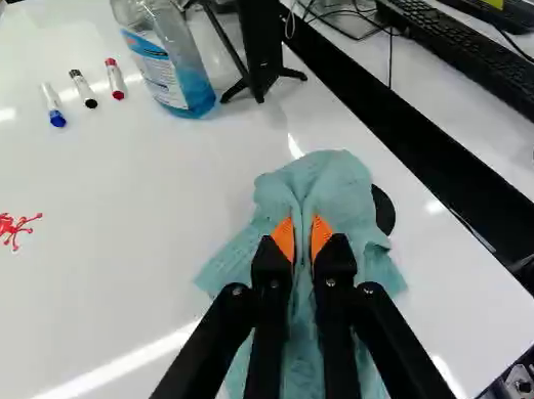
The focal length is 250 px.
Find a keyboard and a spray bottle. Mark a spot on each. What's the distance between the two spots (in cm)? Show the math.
Keyboard: pixel (486, 57), depth ~ 41.7 cm
Spray bottle: pixel (173, 63), depth ~ 30.4 cm
Difference across the image ~ 48.4 cm
Depth difference = 41.7 - 30.4 = 11.3 cm
Straight-line distance = sqrt(difference across the image**2 + depth difference**2) = sqrt(48.4**2 + 11.3**2) = 49.7 cm
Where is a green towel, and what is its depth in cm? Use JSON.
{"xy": [332, 186], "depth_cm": 20.1}
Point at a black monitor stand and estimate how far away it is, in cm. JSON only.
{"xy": [258, 43], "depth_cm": 28.7}
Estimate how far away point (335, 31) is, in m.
0.53
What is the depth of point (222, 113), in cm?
38.6
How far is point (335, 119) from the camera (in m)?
0.38
